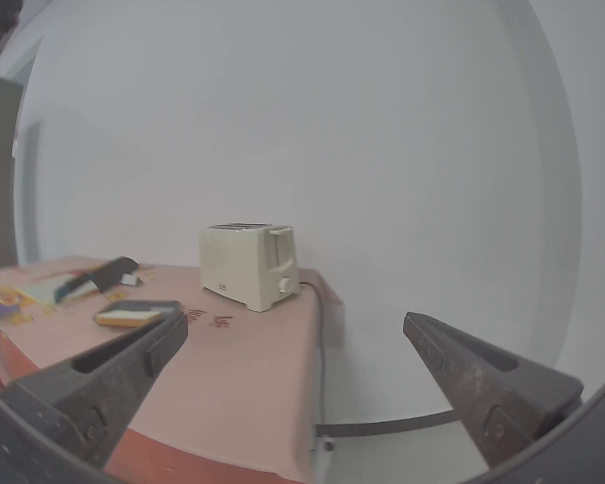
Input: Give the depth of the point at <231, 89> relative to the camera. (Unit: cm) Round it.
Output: about 66 cm
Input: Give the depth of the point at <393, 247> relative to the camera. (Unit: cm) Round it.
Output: about 69 cm
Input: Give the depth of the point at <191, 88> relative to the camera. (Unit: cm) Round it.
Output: about 67 cm
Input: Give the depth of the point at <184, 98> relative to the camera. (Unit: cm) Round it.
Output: about 68 cm
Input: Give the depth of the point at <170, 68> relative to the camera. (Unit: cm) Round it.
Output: about 66 cm
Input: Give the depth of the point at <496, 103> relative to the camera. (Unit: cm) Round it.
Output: about 57 cm
